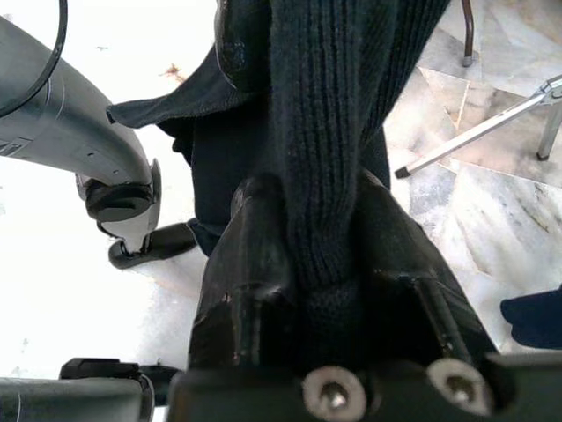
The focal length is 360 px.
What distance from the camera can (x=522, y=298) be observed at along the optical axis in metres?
0.76

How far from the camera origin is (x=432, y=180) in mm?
948

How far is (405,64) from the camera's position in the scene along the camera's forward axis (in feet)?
0.22

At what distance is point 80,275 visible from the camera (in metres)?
0.75

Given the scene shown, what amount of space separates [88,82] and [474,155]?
98.8 cm

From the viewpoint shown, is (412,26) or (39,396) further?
(39,396)

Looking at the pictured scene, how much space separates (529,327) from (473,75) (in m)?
0.78

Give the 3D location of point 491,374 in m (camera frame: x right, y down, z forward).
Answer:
(0.036, 0.028, 0.061)

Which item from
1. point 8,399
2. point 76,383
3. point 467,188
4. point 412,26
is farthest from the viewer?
point 467,188

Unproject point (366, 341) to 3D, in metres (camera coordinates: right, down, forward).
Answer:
(0.015, 0.023, 0.064)

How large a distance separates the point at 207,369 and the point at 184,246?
2.403ft

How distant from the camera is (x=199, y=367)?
0.07 m

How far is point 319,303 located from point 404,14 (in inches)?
2.08

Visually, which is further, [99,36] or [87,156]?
[99,36]

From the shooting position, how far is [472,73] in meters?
1.11

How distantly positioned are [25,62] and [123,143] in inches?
4.65

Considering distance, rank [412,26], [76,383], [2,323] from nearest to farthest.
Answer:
[412,26], [76,383], [2,323]

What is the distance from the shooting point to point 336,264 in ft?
0.21

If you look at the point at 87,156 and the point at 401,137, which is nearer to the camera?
the point at 87,156

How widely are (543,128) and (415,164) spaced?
492 mm

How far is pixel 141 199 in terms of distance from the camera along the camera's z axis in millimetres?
420

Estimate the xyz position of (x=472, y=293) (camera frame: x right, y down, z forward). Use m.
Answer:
(0.457, 0.197, 0.846)

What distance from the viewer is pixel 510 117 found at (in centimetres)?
79.5
